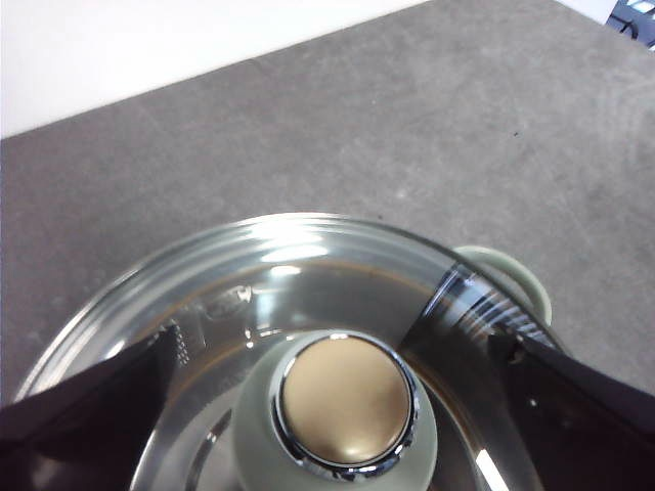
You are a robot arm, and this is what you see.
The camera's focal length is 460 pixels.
[request] Camera distance of the knob @ (347, 402)? Tell me briefly.
[reply] 143 millimeters from the camera.
[request] Give me the depth of the point at (474, 40). Tell me briefly.
[reply] 676 millimeters from the camera.
[request] Depth reading at the point at (266, 148)? Tell me briefly.
[reply] About 482 millimeters from the camera.
[request] Can you tell me whether the point at (92, 72) or the point at (40, 274) is closer to the camera? Answer in a sentence.
[reply] The point at (40, 274) is nearer.
[request] what depth is the point at (450, 260) at
Tell me briefly.
[reply] Depth: 253 millimeters.
[request] Please tell me the depth of the point at (53, 392) as seen from the camera. Tell me briefly.
[reply] 92 millimeters from the camera.
[request] Depth reading at the point at (293, 474)? Answer in a sentence.
[reply] It's about 144 millimeters away.
[request] distance between the knob @ (347, 402) and the point at (266, 148)? Tell me briefly.
[reply] About 378 millimeters apart.
